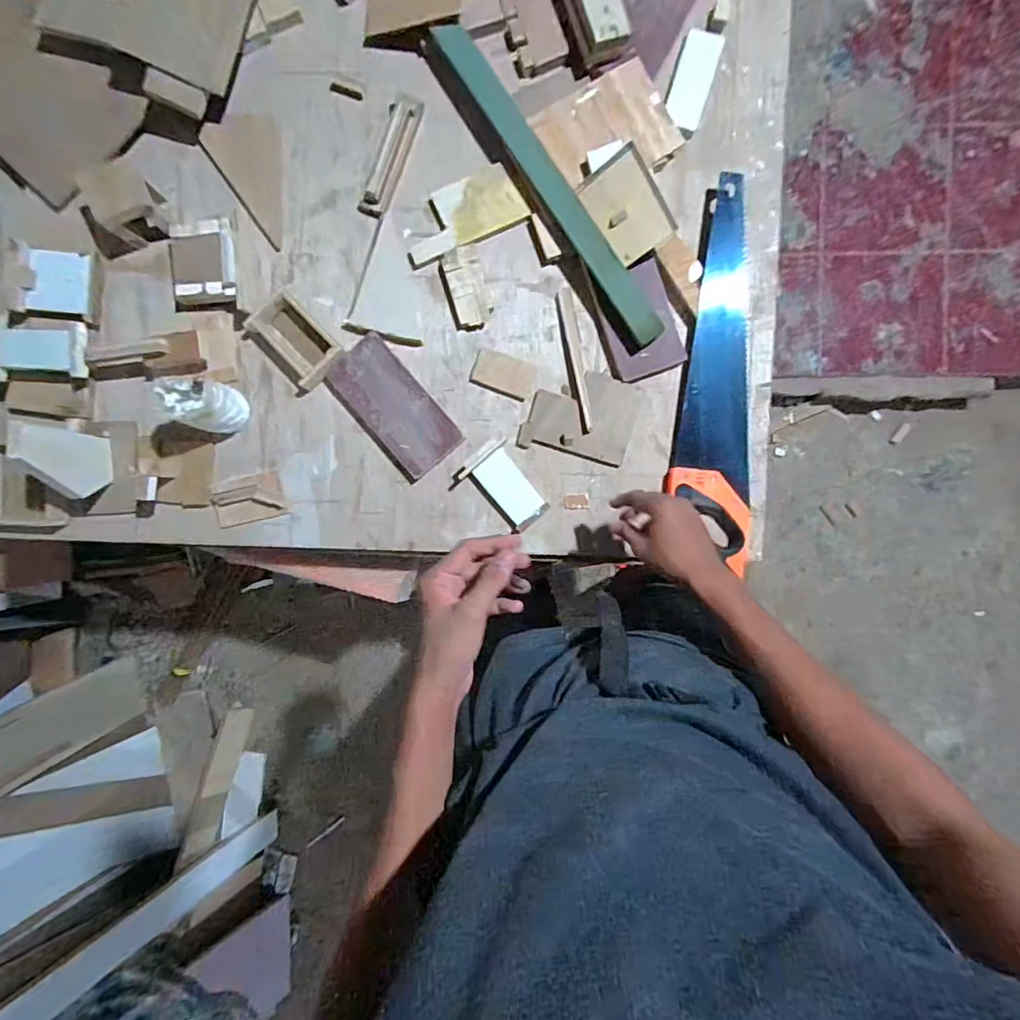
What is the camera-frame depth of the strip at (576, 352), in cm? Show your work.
Edge pixels: (562, 287), (588, 434)
Actual size parallel to the image plane ≈ 20.5 cm
Apparent size = √((588 - 562)² + (434 - 287)²) = 149 px
Focal length ≈ 510 px
Distance = focal length · actual size / apparent size = 510 · 20.5 / 149 = 70.2 cm
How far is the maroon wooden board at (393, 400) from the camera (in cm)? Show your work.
Edge pixels: (342, 352), (437, 464)
Actual size parallel to the image plane ≈ 20.3 cm
Apparent size = √((437 - 342)² + (464 - 352)²) = 147 px
Distance = focal length · actual size / apparent size = 510 · 20.3 / 147 = 70.4 cm
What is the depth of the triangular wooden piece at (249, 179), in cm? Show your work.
Edge pixels: (202, 130), (283, 245)
Actual size parallel to the image plane ≈ 19.5 cm
Apparent size = √((283 - 202)² + (245 - 130)²) = 141 px
Distance = focal length · actual size / apparent size = 510 · 19.5 / 141 = 70.5 cm
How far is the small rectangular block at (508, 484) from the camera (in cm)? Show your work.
Edge pixels: (482, 458), (532, 523)
Actual size parallel to the image plane ≈ 11.5 cm
Apparent size = √((532 - 482)² + (523 - 458)²) = 82 px
Distance = focal length · actual size / apparent size = 510 · 11.5 / 82 = 71.5 cm
